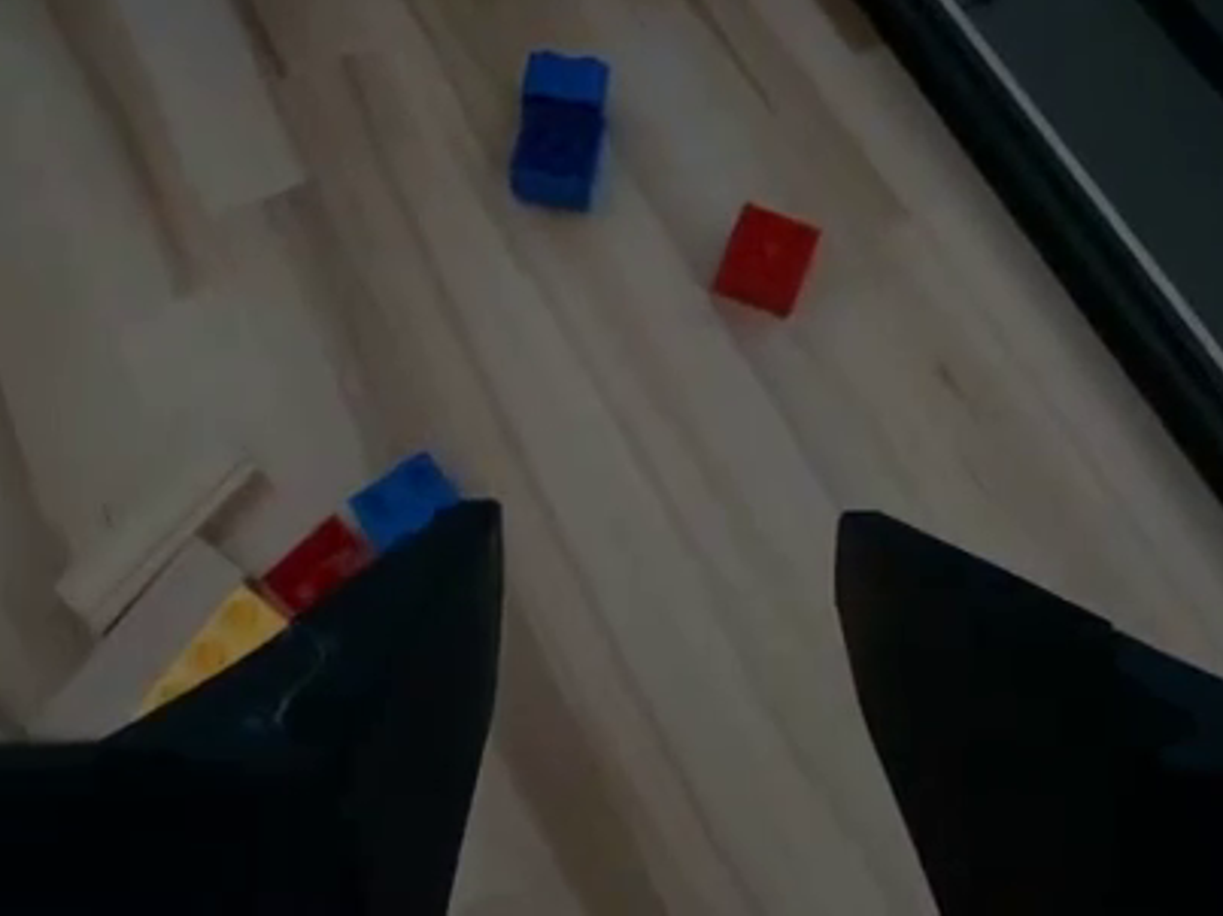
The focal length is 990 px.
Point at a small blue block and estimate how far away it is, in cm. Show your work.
Position in the image: (392, 508)
Edges: (364, 529), (440, 474)
Size in pixels = √((440 - 364)² + (529 - 474)²) = 94 px
Actual size ≈ 3.1 cm
Depth = focal length · actual size / size in pixels = 990 · 3.1 / 94 = 32.6 cm
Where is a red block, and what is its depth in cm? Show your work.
Position in the image: (772, 244)
Edges: (750, 305), (783, 217)
Size in pixels = √((783 - 750)² + (305 - 217)²) = 94 px
Actual size ≈ 3.6 cm
Depth = focal length · actual size / size in pixels = 990 · 3.6 / 94 = 37.9 cm
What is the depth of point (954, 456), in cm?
36.8
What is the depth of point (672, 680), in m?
0.336
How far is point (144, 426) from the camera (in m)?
0.361
